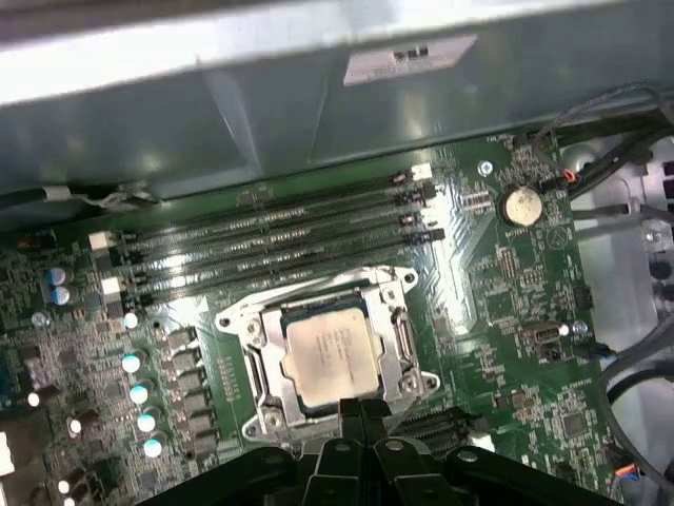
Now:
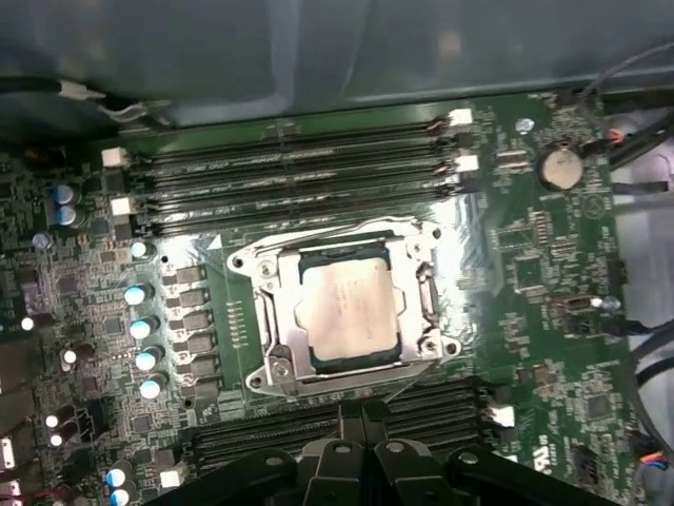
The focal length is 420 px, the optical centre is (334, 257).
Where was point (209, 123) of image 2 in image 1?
[187, 194]
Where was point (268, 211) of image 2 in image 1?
[249, 272]
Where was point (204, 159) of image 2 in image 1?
[185, 229]
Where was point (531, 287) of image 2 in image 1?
[503, 319]
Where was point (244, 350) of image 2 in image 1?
[238, 402]
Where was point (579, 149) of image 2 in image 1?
[539, 185]
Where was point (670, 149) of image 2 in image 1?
[628, 172]
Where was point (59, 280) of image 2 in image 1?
[60, 353]
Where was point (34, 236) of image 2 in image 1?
[32, 315]
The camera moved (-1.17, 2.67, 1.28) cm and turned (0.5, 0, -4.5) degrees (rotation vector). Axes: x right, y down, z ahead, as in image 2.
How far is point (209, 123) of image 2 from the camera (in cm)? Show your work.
Match in image 1: (187, 194)
Lens distortion: small
With the camera's turn undone = (187, 194) rotated by (-0.5, 0, 4.5) degrees = (192, 186)
Shift in y = 186 - 123 = 63 px
Pixels from centre = 186 - 257 = -71 px
Depth = (focal length * move down - pixels from centre * move ahead) / shift = (420 * 2.67 - (-71) * 1.28) / 63 = (1121.4 - (-90.88)) / 63 = 1212.28 / 63 = 19.2 cm
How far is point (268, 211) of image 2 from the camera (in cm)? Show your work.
Match in image 1: (249, 272)
Lens distortion: small
With the camera's turn undone = (249, 272) rotated by (-0.5, 0, 4.5) degrees = (248, 269)
Shift in y = 269 - 211 = 58 px
Pixels from centre = 269 - 257 = 12 px
Depth = (focal length * move down - pixels from centre * move ahead) / shift = (420 * 2.67 - 12 * 1.28) / 58 = (1121.4 - 15.36) / 58 = 1106.04 / 58 = 19.1 cm
